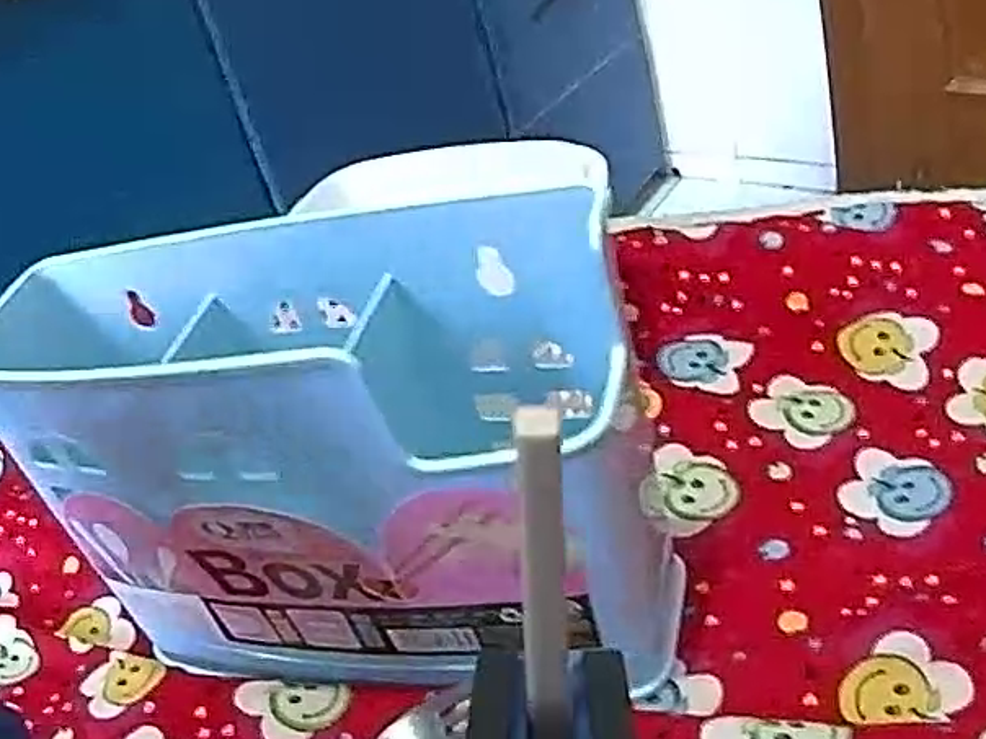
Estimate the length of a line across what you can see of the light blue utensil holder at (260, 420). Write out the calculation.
Real size ≈ 14.0 cm
Opposite edges: (268, 221), (355, 679)
Apparent size = √((355 − 268)² + (679 − 221)²) = 466 px
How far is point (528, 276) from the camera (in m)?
0.263
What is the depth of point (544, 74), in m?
1.263
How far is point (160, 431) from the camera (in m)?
0.239
